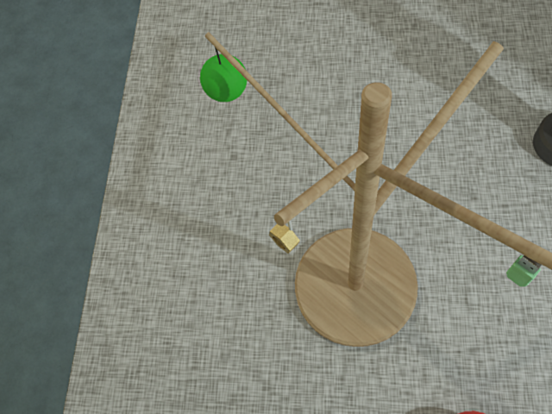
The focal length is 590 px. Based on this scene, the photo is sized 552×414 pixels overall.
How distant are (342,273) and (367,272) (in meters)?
0.030

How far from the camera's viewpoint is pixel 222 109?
0.855 m

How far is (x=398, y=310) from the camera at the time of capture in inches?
27.36

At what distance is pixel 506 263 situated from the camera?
0.722m

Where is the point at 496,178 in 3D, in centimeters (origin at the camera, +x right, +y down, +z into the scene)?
(28.9, -3.7, 77.0)

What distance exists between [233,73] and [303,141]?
12.56 inches

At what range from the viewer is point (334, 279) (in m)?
0.718

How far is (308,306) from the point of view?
70.7cm

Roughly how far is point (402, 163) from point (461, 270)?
0.255 metres

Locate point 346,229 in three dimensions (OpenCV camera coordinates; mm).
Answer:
(89, 29, 744)

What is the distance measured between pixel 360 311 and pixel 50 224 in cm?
128.9

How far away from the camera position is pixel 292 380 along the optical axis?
0.686 metres

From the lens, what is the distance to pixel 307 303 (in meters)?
0.709

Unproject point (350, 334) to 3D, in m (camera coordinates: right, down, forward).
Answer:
(0.087, 0.149, 0.689)

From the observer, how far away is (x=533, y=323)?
689 millimetres

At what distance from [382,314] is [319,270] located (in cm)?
9.2

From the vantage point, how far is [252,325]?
2.354 ft
